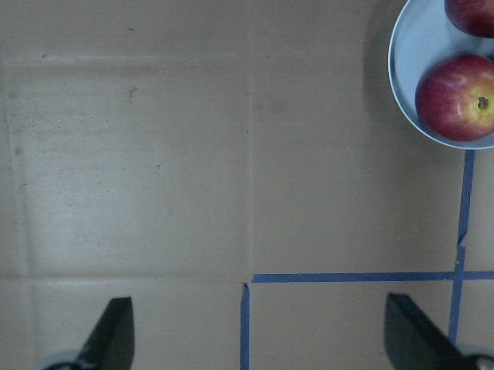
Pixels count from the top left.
<question>how far the apple located at (462,93) from gripper fingers
A: 494 mm
B: 296 mm</question>
<answer>B</answer>
<question>Before approaching the plate located at (425,38), how far must I move horizontally and vertically to be lined up?
A: 183 mm to the left, 149 mm down
B: 183 mm to the right, 149 mm up
C: 183 mm to the right, 149 mm down
D: 183 mm to the left, 149 mm up</question>
<answer>B</answer>
<question>Robot self-check: advance 180 mm in gripper direction; still short of the plate located at (425,38)?
A: No
B: Yes</question>
<answer>B</answer>
